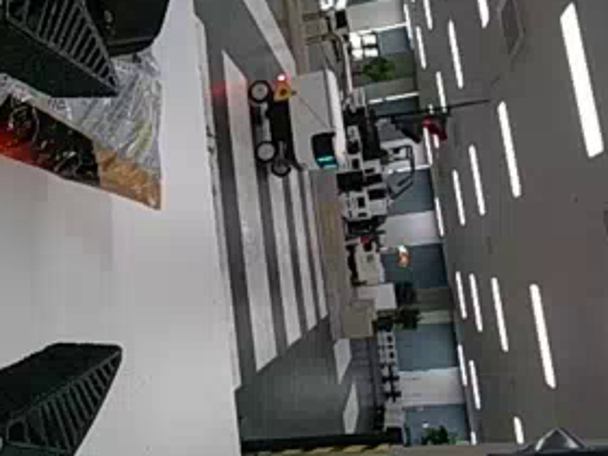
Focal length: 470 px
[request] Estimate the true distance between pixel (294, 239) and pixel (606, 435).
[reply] Approx. 3.46 m.
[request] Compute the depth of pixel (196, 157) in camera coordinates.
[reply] Approx. 0.58 m.
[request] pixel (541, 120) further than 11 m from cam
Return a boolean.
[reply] False
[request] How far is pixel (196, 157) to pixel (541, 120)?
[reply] Approx. 5.20 m.
